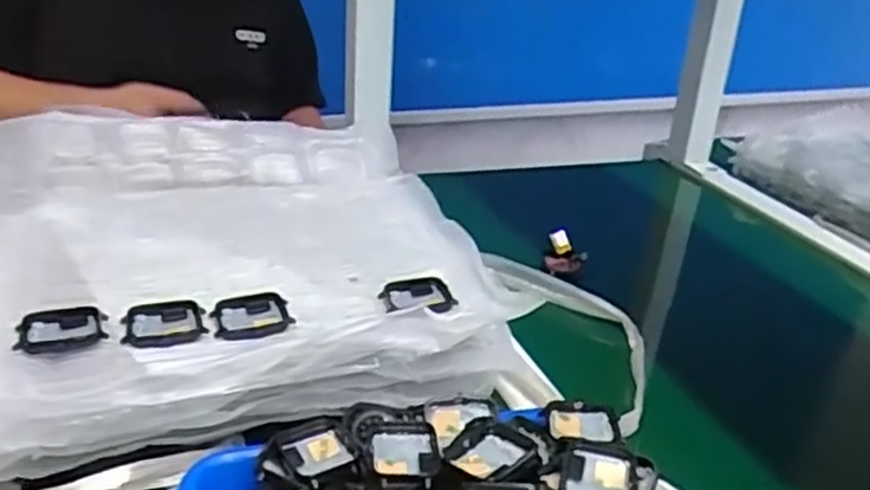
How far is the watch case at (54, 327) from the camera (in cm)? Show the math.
Opposite edges: (13, 346), (108, 335)
True size ≈ 5.7 cm
Apparent size = √((108 − 13)² + (346 − 335)²) = 96 px
Focal length ≈ 790 px
Depth = focal length × true size / apparent size = 790 × 5.7 / 96 = 46.9 cm
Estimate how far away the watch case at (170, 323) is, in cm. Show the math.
Opposite edges: (121, 340), (208, 329)
True size ≈ 5.4 cm
Apparent size = √((208 − 121)² + (340 − 329)²) = 88 px
Depth = focal length × true size / apparent size = 790 × 5.4 / 88 = 48.5 cm
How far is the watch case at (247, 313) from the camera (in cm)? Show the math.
Opposite edges: (214, 333), (294, 320)
True size ≈ 5.2 cm
Apparent size = √((294 − 214)² + (333 − 320)²) = 81 px
Depth = focal length × true size / apparent size = 790 × 5.2 / 81 = 50.7 cm
